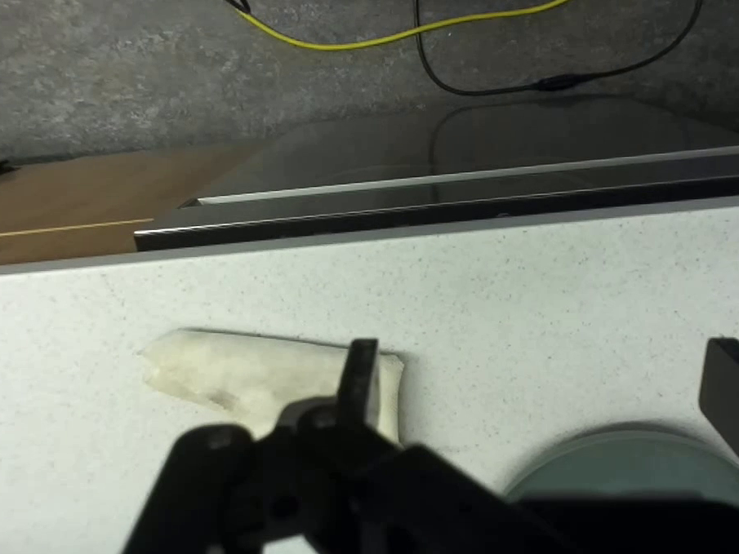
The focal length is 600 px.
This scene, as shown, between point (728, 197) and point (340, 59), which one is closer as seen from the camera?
point (728, 197)

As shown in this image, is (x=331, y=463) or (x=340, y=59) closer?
(x=331, y=463)

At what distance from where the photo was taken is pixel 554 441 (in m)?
0.491

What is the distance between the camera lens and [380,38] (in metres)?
1.204

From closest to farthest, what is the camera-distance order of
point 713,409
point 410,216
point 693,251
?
point 713,409
point 693,251
point 410,216

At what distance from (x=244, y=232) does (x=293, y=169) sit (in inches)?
9.55

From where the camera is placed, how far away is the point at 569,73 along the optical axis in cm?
117.2

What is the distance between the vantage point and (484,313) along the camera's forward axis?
453 mm

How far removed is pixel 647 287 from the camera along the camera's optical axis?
16.91 inches

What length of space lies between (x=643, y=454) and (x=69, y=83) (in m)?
1.329

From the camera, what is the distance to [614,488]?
1.607ft

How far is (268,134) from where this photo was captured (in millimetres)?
1307

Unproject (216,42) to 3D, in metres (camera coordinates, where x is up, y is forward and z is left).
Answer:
(0.478, 1.255, 0.307)

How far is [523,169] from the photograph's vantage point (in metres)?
0.574

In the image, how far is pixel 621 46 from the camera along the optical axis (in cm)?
113.9

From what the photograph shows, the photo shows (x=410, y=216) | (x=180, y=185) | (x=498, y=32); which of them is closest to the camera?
(x=410, y=216)

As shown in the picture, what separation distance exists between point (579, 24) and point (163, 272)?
0.998 m

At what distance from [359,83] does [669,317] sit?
0.945 meters

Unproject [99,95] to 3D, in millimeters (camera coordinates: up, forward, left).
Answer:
(384, 1330, 569)

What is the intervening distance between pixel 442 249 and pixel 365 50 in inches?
35.36

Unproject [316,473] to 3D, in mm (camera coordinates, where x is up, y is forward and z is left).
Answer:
(-36, 110, 10)

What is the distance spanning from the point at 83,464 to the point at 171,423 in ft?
0.318

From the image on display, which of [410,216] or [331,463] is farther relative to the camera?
[410,216]
